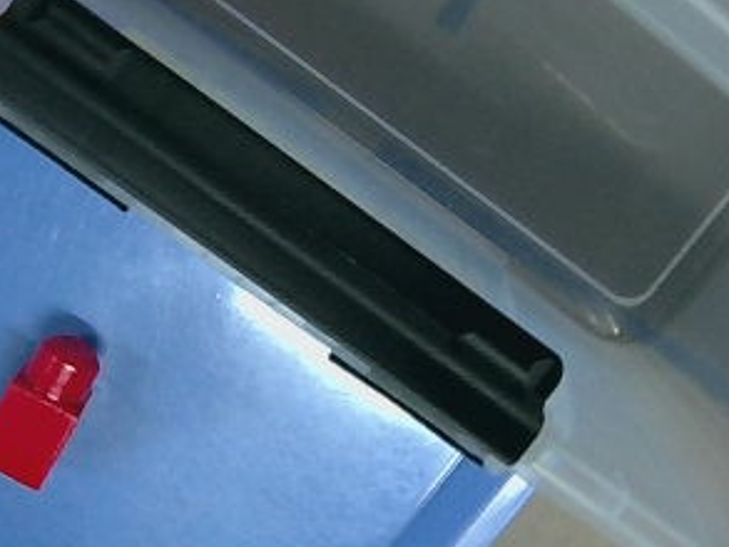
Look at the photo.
How far off is pixel 675,202 from pixel 513,503 (inches)? Just the number. 5.6
How far does the camera sit from pixel 68,120 (inches)? Just the number. 11.4
Estimate how far from the lens pixel 215,1 is. In inches, please. Just the number. 17.7
Is pixel 304,88 more than 32 inches from where the picture was taken? Answer yes or no. No
What's the camera's distance to pixel 675,202 (inches)? Just the number. 18.7
Distance from camera: which is greater, pixel 600,239 or pixel 496,324? pixel 600,239
What is the distance between the camera and pixel 513,503 (inches)? Just the number. 19.0
